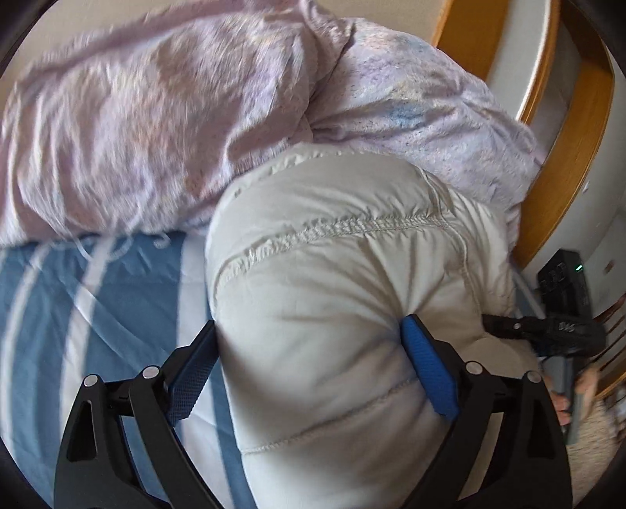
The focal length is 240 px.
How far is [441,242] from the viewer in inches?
5.30

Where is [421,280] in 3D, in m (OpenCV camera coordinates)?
(0.059, 0.014, 0.120)

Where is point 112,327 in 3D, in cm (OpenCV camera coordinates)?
(-19.1, 7.0, 16.3)

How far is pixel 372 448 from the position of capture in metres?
0.067

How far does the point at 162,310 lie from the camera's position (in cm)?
19.6

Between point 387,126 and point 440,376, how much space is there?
31.2 centimetres

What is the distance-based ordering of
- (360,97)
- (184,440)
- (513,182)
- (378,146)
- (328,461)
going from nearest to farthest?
1. (328,461)
2. (184,440)
3. (360,97)
4. (378,146)
5. (513,182)

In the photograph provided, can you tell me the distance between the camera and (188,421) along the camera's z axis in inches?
5.33

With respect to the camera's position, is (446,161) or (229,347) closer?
(229,347)

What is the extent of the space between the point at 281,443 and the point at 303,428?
0.011m

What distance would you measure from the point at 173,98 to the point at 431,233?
0.257 metres

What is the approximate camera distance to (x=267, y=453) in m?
0.069

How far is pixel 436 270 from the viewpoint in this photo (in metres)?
0.124

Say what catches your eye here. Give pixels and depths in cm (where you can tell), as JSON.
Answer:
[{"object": "blue-striped bedding", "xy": [98, 298]}, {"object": "lilac floral pillow", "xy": [137, 125], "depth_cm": 16.7}, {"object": "cream padded jacket", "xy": [332, 274], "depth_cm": 10.8}]

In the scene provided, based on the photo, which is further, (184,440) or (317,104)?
(317,104)

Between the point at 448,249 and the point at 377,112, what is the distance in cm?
23.6

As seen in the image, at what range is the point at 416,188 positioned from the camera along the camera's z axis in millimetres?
152

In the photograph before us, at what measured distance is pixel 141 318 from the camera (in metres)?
0.182
